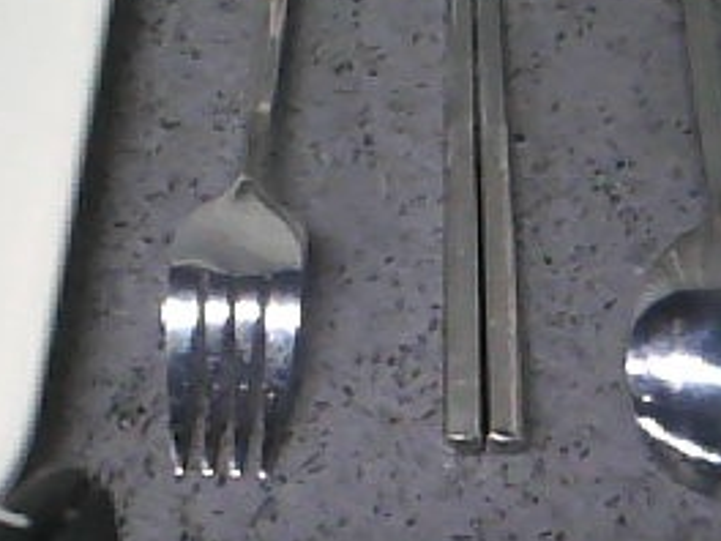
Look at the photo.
**How far into the scene is the spot at <296, 6>, counting from the camera? Roughly is fine.**
0.28 m

**How far is the spot at <490, 239> from where the picture was taken? Roughly is fine.**
0.26 m

**The spot at <531, 416> is how far from the camera? Roughly is fine.**
0.24 m

**depth of the spot at <689, 58>
Roughly is fine.**
0.27 m

**Depth of the spot at <348, 118> from the viewer? Roughly is fine.**
0.27 m

**At what distance from the camera does the spot at <678, 263> appear? Roughly is fine.**
0.25 m

**i need the depth for the spot at <192, 148>
Roughly is fine.**
0.27 m

